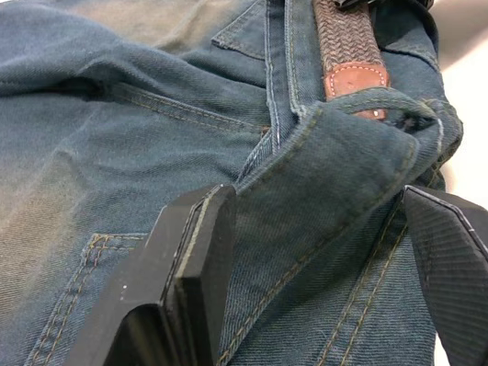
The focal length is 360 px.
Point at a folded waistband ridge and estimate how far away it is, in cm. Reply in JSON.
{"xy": [332, 173], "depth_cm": 13.3}
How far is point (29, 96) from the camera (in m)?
0.25
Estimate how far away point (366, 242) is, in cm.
16.0
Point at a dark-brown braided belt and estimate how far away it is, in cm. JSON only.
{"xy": [346, 36], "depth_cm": 21.2}
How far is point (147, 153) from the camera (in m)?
0.20
